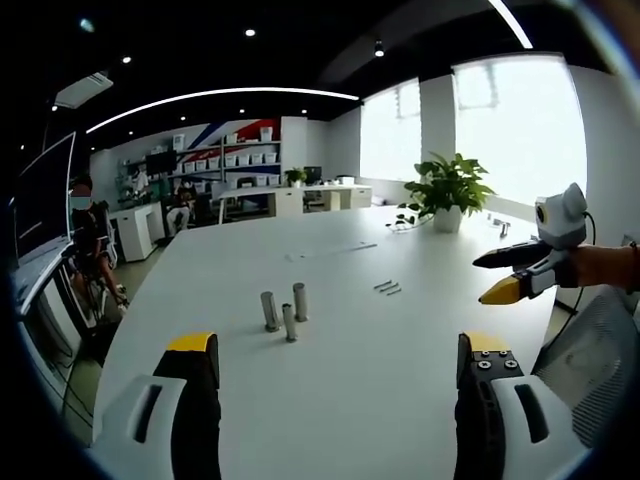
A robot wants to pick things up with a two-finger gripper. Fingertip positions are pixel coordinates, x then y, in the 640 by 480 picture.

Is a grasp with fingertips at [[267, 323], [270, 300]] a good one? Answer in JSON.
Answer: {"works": true}

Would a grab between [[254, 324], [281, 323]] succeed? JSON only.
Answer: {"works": false, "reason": "misses"}

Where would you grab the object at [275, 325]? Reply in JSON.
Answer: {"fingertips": [[250, 315], [288, 306]]}

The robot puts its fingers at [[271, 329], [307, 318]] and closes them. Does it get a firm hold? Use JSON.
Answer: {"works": true}

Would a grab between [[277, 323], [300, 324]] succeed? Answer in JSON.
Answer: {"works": true}

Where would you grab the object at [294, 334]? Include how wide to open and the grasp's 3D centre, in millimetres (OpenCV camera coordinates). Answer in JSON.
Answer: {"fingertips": [[277, 324], [301, 321]], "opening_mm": 36, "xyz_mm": [-63, 116, 291]}

